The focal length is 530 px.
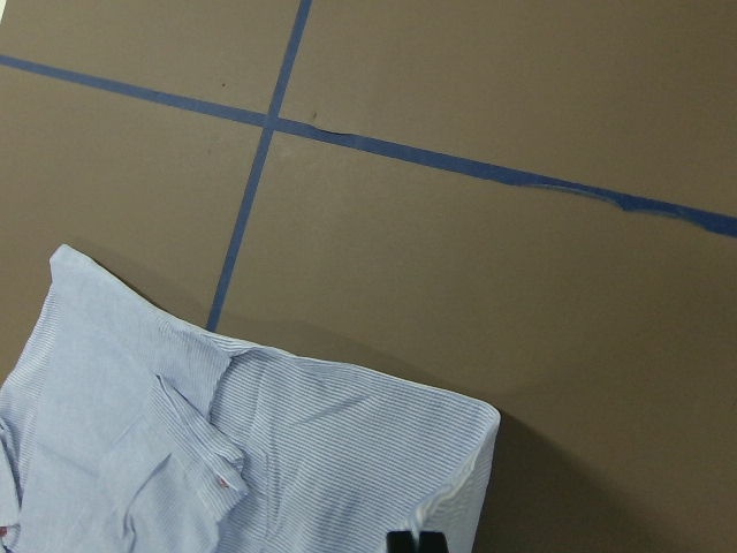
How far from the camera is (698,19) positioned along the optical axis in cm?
28.3

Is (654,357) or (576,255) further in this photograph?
(576,255)

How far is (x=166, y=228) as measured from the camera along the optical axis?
0.44 meters

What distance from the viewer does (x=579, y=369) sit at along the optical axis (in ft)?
0.97

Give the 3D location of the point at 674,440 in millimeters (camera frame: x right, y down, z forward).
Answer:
(156, 85, 272)

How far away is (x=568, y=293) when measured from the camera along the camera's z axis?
301 millimetres

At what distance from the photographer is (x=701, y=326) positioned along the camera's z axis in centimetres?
27.1

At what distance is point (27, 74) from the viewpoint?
552 millimetres

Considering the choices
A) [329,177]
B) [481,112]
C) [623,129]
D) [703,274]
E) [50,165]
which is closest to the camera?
[703,274]

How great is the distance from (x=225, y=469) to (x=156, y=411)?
8.0 centimetres

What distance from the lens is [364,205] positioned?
0.36 meters

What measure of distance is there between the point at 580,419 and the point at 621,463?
0.03m

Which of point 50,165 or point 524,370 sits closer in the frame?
point 524,370

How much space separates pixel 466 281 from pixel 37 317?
1.387ft

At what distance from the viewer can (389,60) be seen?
36.5 cm

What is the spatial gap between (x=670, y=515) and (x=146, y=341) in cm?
37.4

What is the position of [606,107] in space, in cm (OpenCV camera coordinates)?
(13.3, -9.4, 30.0)

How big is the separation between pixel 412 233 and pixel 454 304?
5.4 centimetres

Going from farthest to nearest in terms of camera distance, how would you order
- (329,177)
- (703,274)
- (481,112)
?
1. (329,177)
2. (481,112)
3. (703,274)

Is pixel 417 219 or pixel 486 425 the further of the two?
pixel 417 219

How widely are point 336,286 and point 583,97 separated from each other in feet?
0.63

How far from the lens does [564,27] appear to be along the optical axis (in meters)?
0.31

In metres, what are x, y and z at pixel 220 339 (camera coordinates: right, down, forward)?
(-0.111, 0.048, 0.397)
